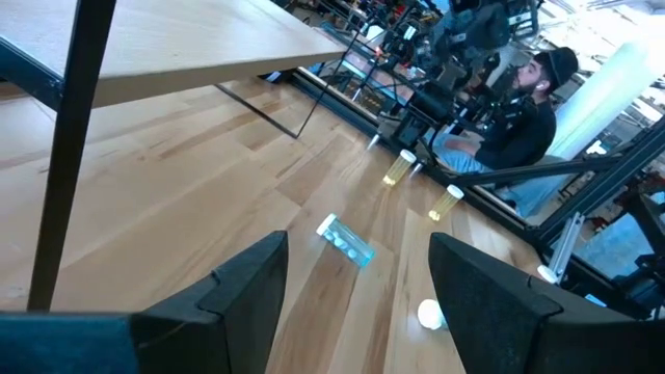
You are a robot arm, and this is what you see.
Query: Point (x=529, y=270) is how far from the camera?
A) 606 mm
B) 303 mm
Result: A
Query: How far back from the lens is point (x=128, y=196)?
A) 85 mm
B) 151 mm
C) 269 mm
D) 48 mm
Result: C
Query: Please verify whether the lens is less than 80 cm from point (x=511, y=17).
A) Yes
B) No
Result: A
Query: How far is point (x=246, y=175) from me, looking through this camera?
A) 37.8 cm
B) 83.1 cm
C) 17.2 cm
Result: A
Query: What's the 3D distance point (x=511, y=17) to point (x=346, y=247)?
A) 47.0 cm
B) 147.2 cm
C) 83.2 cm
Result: A
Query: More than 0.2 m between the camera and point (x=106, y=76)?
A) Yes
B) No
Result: B
